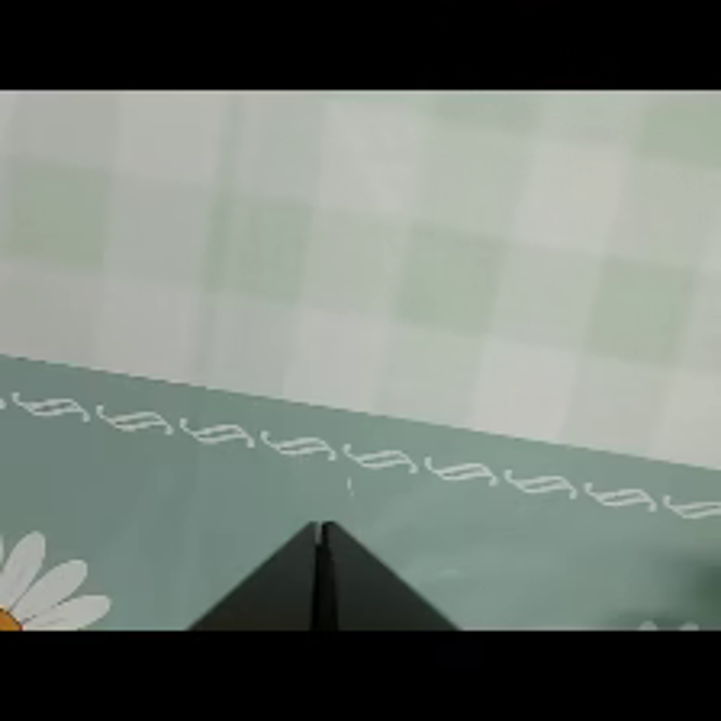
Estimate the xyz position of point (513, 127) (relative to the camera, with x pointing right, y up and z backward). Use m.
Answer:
(0.080, 0.110, -0.297)

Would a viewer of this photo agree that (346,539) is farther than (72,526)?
No

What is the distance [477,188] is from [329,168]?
61mm

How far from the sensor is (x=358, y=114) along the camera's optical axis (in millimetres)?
293

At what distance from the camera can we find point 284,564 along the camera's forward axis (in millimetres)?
163

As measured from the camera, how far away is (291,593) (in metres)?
0.15

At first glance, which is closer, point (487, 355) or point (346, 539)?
point (346, 539)

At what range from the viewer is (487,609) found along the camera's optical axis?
0.35 metres

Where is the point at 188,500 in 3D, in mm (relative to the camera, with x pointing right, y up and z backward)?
(-56, -45, -334)

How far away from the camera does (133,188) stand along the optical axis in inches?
11.85

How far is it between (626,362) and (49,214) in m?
0.25

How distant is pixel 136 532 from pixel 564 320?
0.21m

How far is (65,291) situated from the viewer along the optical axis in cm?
31.3

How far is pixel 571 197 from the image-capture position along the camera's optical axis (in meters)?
0.30

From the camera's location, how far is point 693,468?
0.34 metres

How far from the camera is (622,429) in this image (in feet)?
1.07

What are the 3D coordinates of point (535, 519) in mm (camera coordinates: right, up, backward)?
(103, -55, -340)

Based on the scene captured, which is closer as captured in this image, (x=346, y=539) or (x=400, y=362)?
(x=346, y=539)

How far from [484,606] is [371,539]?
0.208 feet

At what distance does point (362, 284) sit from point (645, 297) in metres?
0.12
